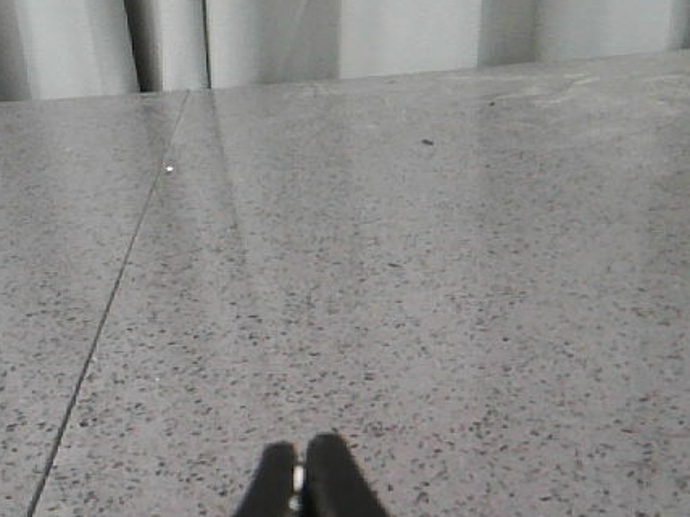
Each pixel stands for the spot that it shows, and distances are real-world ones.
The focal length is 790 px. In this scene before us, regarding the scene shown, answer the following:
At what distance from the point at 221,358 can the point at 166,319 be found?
0.131ft

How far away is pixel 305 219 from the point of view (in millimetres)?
404

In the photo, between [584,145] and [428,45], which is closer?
[584,145]

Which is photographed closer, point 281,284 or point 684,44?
point 281,284

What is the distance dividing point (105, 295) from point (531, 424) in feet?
0.61

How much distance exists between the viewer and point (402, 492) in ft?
0.73

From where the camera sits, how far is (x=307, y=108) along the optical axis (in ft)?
1.95

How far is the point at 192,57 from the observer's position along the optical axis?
25.75 inches

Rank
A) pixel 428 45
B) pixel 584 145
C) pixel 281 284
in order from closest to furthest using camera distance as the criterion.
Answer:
1. pixel 281 284
2. pixel 584 145
3. pixel 428 45

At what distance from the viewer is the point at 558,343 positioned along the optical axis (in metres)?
0.29

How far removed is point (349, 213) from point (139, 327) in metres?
0.14

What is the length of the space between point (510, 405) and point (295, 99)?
1.343 feet

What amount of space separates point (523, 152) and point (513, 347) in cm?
21.7

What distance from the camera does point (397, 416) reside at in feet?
0.83

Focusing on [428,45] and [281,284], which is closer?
[281,284]

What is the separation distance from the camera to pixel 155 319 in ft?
1.04

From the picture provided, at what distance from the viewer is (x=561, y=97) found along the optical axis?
1.915 feet

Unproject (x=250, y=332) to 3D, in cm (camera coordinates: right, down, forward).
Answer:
(-3.6, 2.9, 30.4)

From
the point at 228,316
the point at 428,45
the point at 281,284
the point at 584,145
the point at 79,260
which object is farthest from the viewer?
the point at 428,45

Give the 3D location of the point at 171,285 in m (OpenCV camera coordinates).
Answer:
(-0.076, 0.012, 0.343)

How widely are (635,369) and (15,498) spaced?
0.663 ft

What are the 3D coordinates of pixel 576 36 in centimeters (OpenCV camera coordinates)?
(19.6, -18.9, 70.0)

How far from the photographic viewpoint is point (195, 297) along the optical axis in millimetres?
333
